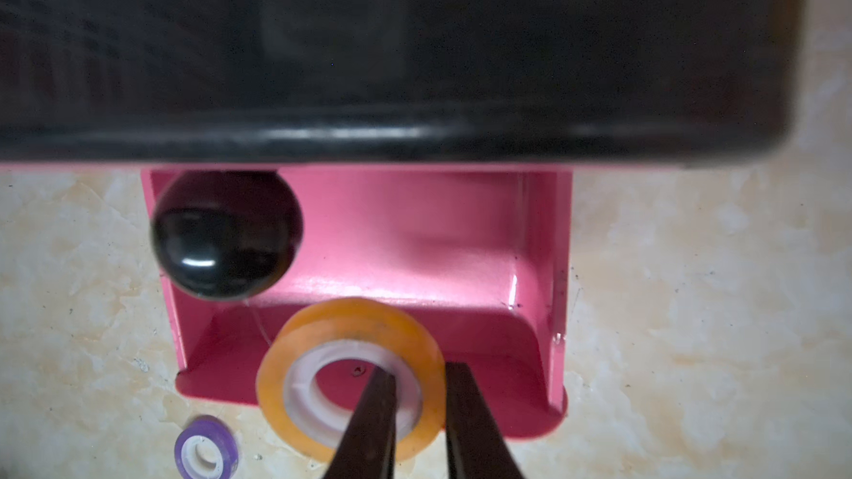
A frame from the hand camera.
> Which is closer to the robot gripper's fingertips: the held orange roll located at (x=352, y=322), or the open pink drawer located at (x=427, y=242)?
held orange roll
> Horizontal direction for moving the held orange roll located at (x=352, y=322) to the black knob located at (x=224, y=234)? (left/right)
left
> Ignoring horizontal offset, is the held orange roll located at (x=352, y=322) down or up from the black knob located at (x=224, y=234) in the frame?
down
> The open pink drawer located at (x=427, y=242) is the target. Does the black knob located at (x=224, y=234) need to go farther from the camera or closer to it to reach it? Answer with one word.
farther
